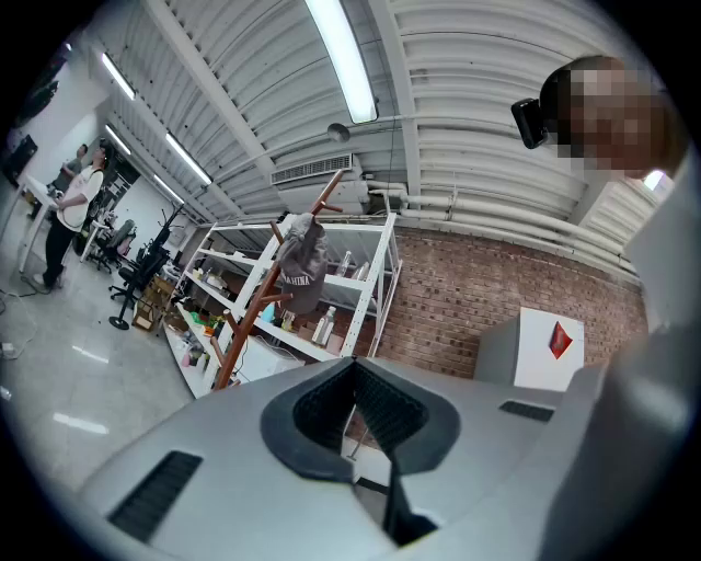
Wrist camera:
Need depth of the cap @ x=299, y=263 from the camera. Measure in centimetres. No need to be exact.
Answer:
Approximately 39 cm.
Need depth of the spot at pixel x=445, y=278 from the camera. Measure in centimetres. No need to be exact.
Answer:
Approximately 143 cm.
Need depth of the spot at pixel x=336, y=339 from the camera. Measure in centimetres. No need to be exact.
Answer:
Approximately 85 cm.
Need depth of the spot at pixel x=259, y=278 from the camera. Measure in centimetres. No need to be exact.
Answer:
Approximately 126 cm.
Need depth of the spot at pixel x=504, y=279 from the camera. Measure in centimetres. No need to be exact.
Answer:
Approximately 124 cm.
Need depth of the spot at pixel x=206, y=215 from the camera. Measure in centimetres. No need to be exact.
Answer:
Approximately 411 cm.
